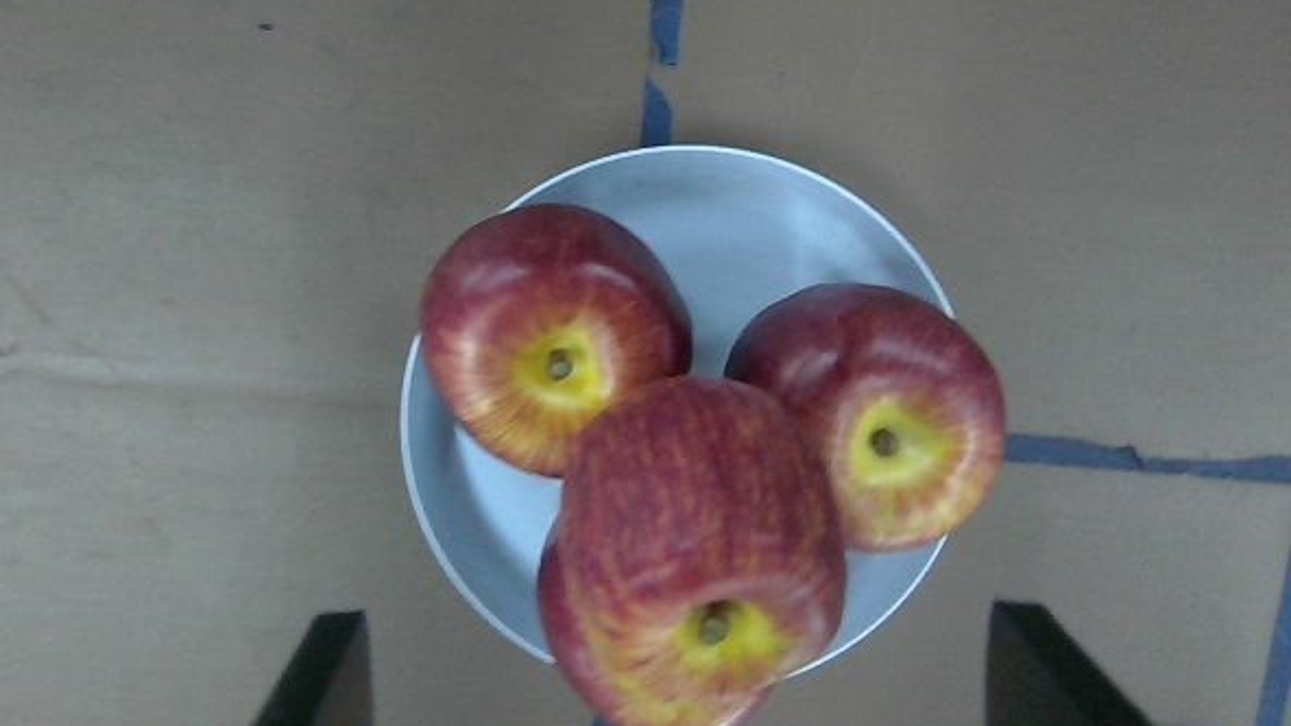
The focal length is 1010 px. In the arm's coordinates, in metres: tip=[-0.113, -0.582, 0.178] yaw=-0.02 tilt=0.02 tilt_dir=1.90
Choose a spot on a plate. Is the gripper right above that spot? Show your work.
Plate: pixel (746, 227)
Spot straight below the gripper: (656, 518)
Offset right in the image ≈ 0.035 m
Offset up in the image ≈ 0.057 m
Image right, in the arm's axes = (cos(yaw), sin(yaw)) = (cos(-0.02), sin(-0.02)) = (1.000, -0.020)
Image up, in the arm's axes = (-sin(yaw), cos(yaw)) = (0.020, 1.000)
Move = offset right × image right + offset up × image up = 0.035 × (1.000, -0.020) + 0.057 × (0.020, 1.000) = (0.036, 0.056) m
New position = tip + move = (-0.113, -0.582) + (0.036, 0.056) = (-0.077, -0.526) m
Length of the move = √(0.036² + 0.056²) = 0.067 m
Lined up (within 0.02 m)? 0.067 ≥ 0.02, so no
